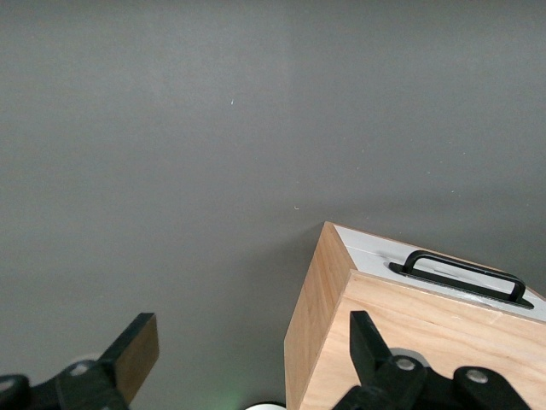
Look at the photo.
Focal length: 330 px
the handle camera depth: 416 mm
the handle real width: 35 mm
